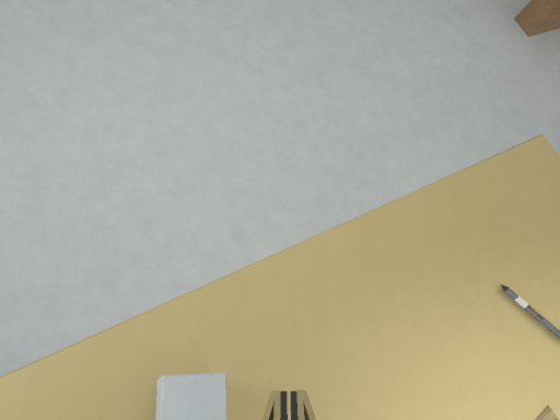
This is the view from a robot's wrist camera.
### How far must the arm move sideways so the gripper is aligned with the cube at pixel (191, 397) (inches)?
3.0 inches to the left

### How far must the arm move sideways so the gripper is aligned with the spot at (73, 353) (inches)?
7.3 inches to the left

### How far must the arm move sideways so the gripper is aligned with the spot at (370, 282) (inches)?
3.8 inches to the right

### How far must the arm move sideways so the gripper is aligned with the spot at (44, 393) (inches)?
7.9 inches to the left

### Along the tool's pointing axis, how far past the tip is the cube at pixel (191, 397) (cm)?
20.8 centimeters

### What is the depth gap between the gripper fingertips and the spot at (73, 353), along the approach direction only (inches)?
9.6 inches

